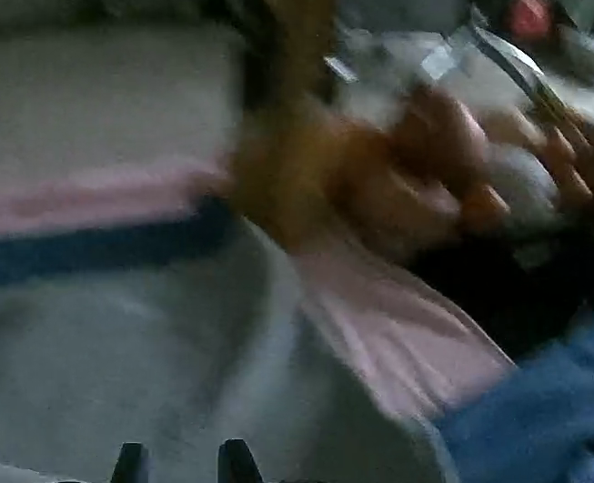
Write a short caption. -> A blurry close view of grey, pink and blue fabric with a cluttered background.
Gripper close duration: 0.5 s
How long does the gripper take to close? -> 0.5 s
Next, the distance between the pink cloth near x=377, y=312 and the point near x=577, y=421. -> roughly 163 mm
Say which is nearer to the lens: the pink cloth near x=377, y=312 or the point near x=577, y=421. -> the point near x=577, y=421
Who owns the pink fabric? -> The photo can't show who owns the pink fabric.
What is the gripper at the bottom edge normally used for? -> It is normally used for grasping and holding objects.
